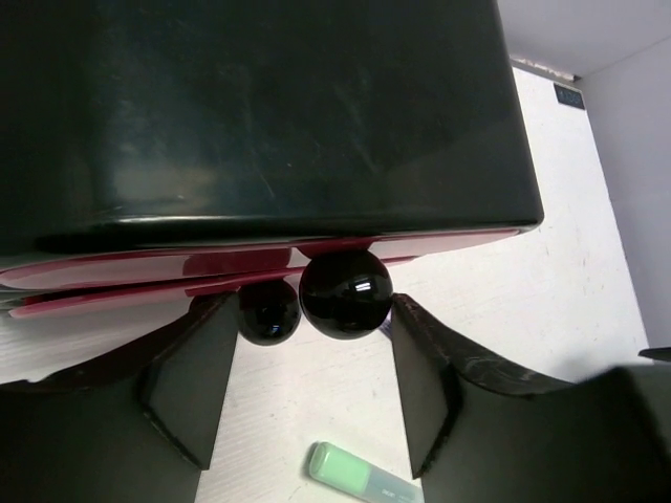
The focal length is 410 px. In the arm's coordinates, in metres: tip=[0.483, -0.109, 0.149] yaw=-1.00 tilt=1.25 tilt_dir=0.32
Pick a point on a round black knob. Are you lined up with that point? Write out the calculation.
Round black knob: pixel (346, 291)
Where the gripper would land if lowered vertically: (312, 301)
Gap right in the image ≈ -0.002 m
Gap up in the image ≈ 0.000 m
Image right, in the arm's axes = (cos(yaw), sin(yaw)) = (cos(-1.00), sin(-1.00)) = (0.540, -0.841)
Image up, in the arm's axes = (-sin(yaw), cos(yaw)) = (0.841, 0.540)
Move = gap right × image right + gap up × image up = -0.002 × (0.540, -0.841) + 0.000 × (0.841, 0.540) = (-0.001, 0.002) m
New position = tip + move = (0.483, -0.109) + (-0.001, 0.002) = (0.482, -0.107) m
Length of the move = √((-0.001)² + 0.002²) = 0.002 m
Lined up (within 0.02 m)? 0.002 < 0.02, so yes
